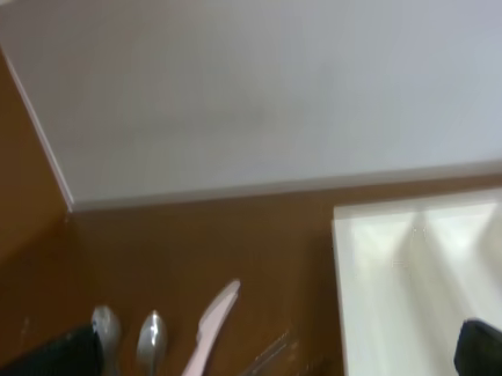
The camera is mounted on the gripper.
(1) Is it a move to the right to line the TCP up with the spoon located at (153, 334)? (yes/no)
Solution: no
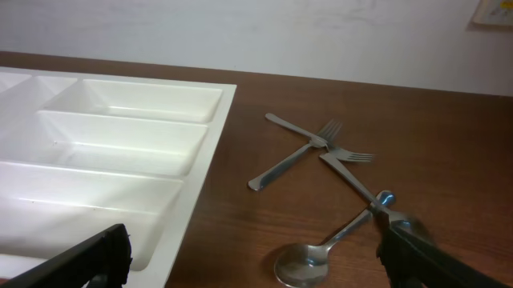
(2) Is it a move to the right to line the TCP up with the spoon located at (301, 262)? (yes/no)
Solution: yes
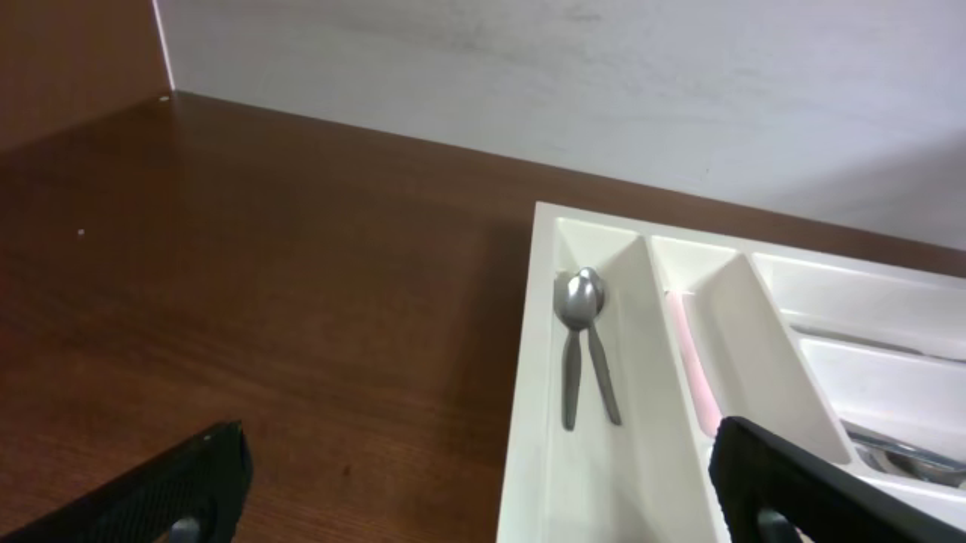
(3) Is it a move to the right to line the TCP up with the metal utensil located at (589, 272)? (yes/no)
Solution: yes
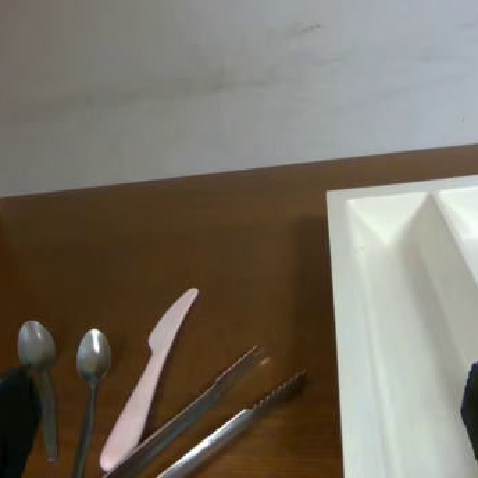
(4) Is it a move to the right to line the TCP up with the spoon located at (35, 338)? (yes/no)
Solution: no
